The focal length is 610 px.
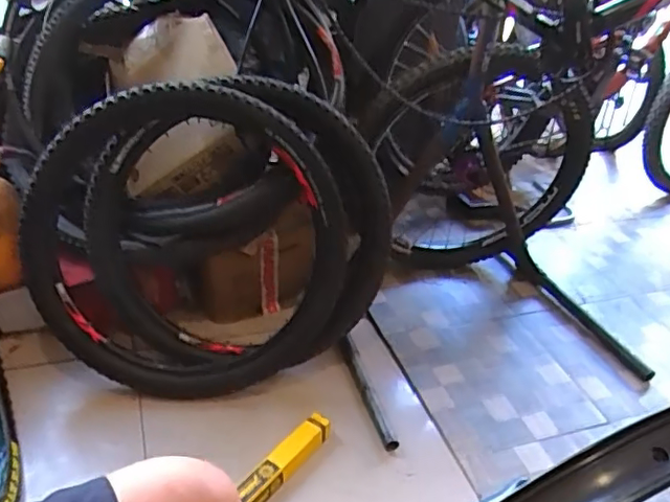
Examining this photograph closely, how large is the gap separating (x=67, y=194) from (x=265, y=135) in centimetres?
45.5

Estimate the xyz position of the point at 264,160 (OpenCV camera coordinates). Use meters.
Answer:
(-0.150, -0.193, 1.307)

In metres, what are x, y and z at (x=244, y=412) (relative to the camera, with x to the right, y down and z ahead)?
(-0.196, 0.352, 1.335)

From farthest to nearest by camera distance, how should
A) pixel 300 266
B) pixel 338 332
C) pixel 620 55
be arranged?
1. pixel 620 55
2. pixel 300 266
3. pixel 338 332

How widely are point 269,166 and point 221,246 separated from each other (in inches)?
9.05

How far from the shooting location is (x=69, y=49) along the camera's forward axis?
136.9cm

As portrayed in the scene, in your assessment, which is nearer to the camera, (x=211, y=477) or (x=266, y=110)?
(x=211, y=477)

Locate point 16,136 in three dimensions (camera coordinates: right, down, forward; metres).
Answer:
(-0.689, -0.248, 1.349)

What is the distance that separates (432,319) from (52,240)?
3.086 ft

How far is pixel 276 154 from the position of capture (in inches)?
50.49

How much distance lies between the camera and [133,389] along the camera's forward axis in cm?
132.2

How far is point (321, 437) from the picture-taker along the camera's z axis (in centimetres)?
127.1

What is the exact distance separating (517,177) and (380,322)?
117.6cm

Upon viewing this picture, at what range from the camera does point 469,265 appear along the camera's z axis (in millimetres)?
1856

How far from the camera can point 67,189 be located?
1333 mm

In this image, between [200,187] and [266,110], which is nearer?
[266,110]

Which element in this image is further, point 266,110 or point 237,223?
point 237,223

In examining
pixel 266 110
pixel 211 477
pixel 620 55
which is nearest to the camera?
pixel 211 477

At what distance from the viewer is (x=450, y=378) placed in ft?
4.84

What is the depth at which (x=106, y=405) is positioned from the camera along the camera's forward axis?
131.8 cm

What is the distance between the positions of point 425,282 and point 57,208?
99.4 centimetres

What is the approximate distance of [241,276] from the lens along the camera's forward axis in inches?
60.36

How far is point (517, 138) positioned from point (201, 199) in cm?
117.9
